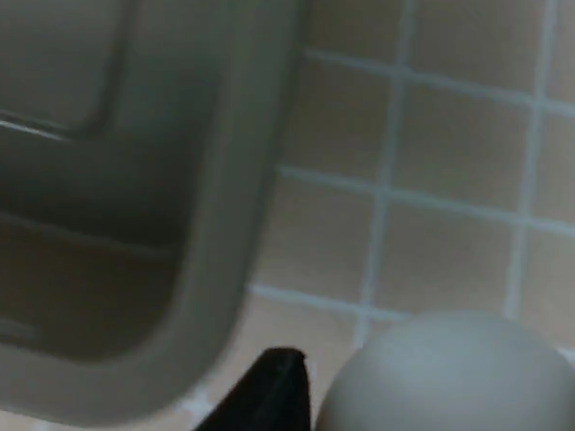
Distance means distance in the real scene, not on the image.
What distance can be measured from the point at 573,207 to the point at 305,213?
90 millimetres

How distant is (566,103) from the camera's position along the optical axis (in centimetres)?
28.3

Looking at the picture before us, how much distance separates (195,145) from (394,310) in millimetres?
85

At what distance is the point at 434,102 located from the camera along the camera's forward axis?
287 mm

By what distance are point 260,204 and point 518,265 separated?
0.385 ft

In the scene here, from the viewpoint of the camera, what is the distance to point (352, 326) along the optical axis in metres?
0.288

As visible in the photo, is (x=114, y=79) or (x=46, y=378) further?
(x=114, y=79)

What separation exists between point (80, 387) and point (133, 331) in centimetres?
2.4

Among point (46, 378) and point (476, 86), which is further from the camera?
point (476, 86)

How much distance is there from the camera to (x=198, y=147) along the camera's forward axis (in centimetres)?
29.2

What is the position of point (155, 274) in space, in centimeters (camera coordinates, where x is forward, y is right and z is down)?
(28.7, -4.1, 1.8)

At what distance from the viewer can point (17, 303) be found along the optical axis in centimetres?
24.3

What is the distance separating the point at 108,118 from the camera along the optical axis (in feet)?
0.966

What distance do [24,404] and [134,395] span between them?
0.078 feet

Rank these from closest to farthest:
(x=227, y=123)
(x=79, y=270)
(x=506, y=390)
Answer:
(x=506, y=390) < (x=227, y=123) < (x=79, y=270)

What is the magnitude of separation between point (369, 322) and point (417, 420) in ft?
0.609

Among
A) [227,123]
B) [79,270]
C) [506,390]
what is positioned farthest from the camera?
[79,270]

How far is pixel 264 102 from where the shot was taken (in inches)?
7.90

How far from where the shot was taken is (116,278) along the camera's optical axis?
27.9 centimetres

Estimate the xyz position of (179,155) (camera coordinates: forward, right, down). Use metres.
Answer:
(0.292, -0.035, -0.020)

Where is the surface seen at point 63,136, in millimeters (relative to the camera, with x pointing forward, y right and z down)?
(296, -71, -26)

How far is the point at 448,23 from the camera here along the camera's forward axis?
0.940ft
